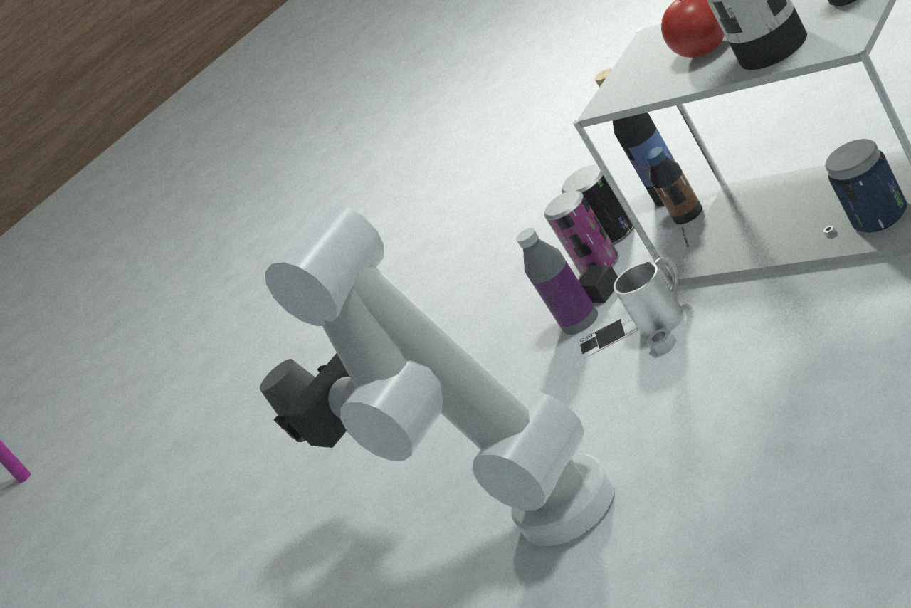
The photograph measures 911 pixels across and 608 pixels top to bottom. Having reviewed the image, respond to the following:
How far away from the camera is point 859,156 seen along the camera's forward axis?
72.57 inches

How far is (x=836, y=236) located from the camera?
192.3 centimetres

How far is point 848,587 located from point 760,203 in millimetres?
774

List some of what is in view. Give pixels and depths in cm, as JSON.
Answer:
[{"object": "card", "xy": [607, 335], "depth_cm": 205.3}, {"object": "jar", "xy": [865, 186], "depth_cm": 183.9}]

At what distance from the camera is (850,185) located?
6.047ft

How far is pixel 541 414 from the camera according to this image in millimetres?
1720

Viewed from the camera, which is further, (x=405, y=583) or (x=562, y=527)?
(x=405, y=583)

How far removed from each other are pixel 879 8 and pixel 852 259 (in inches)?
12.99

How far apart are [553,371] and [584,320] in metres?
0.093

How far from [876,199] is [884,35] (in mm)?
569

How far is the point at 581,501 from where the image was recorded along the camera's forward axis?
5.669ft

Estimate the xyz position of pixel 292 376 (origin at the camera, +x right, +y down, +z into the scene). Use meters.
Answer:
(-0.213, 0.095, 1.906)

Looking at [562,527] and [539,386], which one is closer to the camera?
[562,527]

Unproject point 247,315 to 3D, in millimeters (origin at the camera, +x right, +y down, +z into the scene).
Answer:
(-401, 23, 2803)

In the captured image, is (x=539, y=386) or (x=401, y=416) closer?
(x=401, y=416)

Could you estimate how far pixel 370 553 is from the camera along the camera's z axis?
1945mm

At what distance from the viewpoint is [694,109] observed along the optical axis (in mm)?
2469

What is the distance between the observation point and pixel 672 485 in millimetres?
1720
